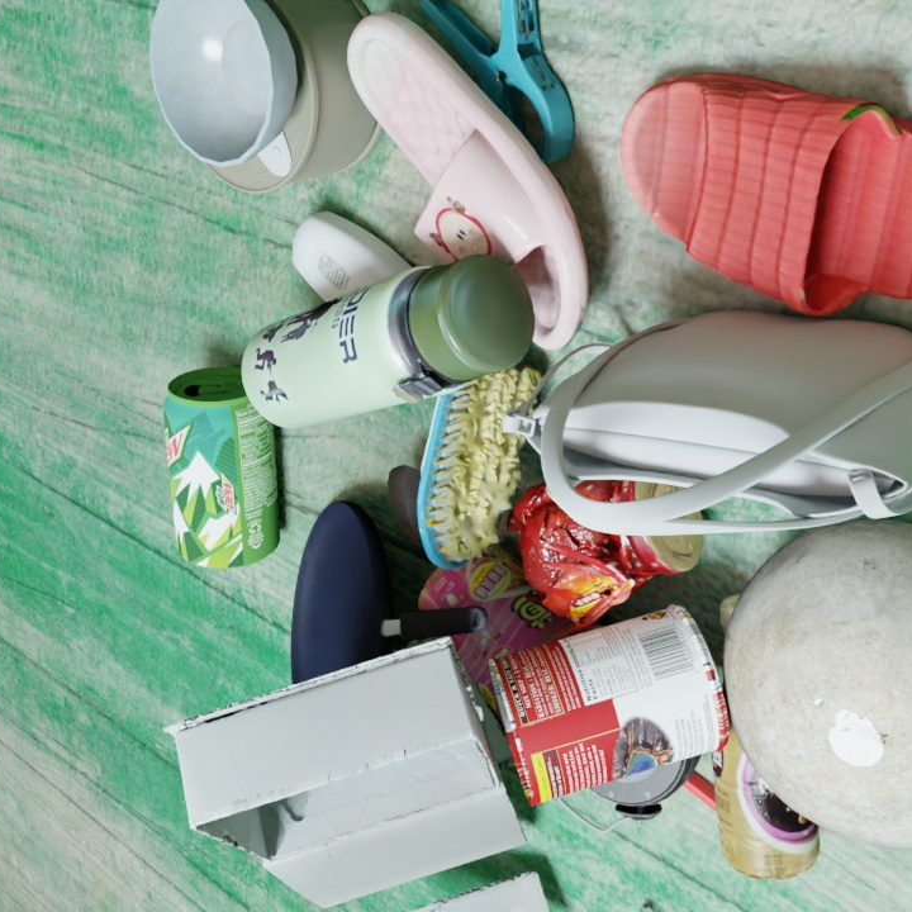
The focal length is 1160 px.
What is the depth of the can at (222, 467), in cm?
91.6
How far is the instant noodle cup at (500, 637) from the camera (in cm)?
77.8
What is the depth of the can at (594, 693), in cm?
67.1
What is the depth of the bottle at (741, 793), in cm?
69.4
